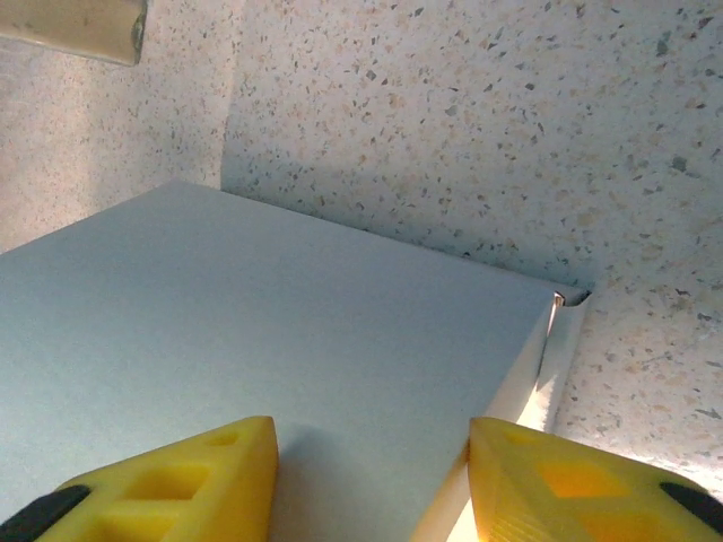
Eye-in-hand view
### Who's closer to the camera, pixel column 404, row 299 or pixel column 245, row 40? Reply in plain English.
Out of pixel column 404, row 299 and pixel column 245, row 40, closest to the camera is pixel column 404, row 299.

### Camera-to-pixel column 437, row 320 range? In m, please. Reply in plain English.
The z-distance from the camera to pixel column 437, row 320 is 0.123 m.

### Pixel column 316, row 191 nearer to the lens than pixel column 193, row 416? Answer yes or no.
No

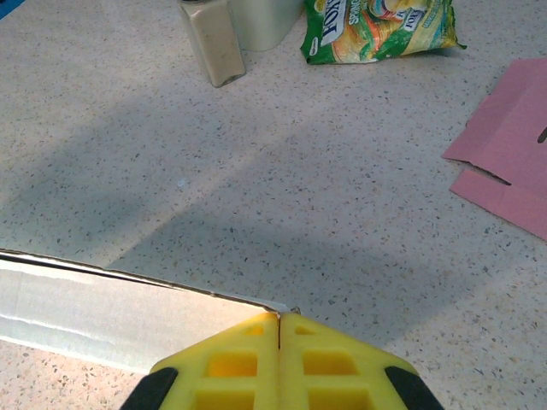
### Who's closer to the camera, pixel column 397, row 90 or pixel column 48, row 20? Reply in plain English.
Out of pixel column 397, row 90 and pixel column 48, row 20, closest to the camera is pixel column 397, row 90.

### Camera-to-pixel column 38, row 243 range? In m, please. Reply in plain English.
The z-distance from the camera to pixel column 38, row 243 is 0.292 m.

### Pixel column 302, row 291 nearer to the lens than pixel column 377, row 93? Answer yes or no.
Yes

